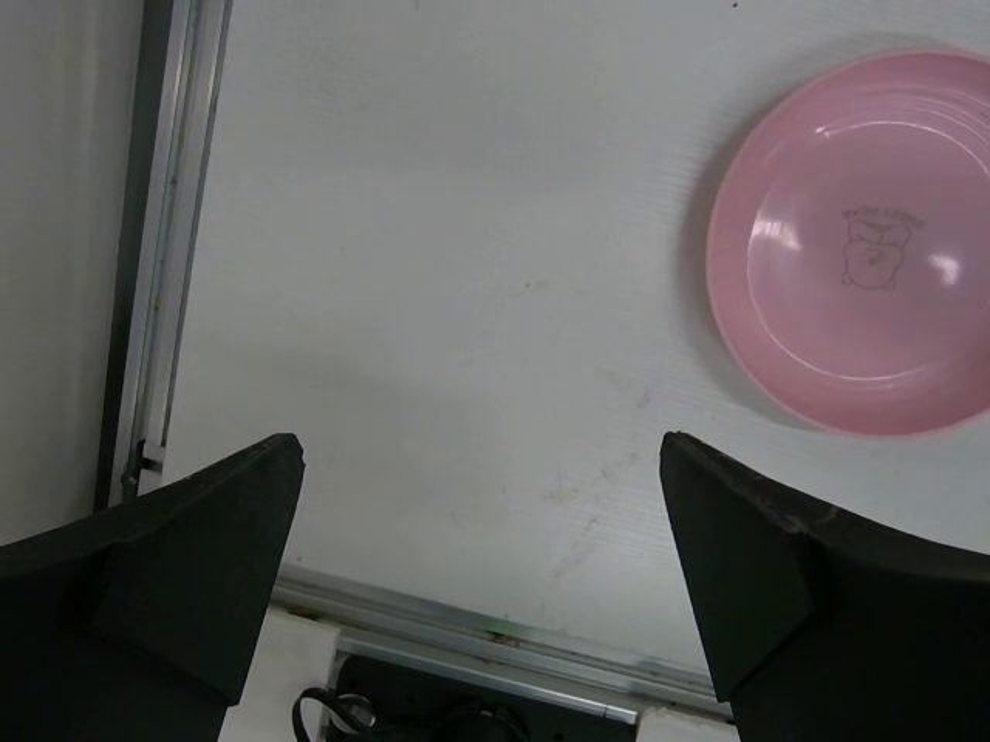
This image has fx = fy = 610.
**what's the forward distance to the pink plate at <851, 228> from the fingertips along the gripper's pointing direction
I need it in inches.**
7.2 inches.

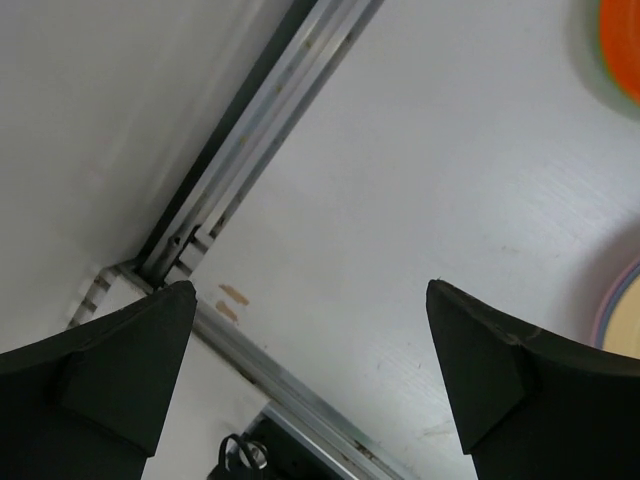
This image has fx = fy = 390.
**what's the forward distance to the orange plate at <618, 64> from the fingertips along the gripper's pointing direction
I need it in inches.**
7.3 inches.

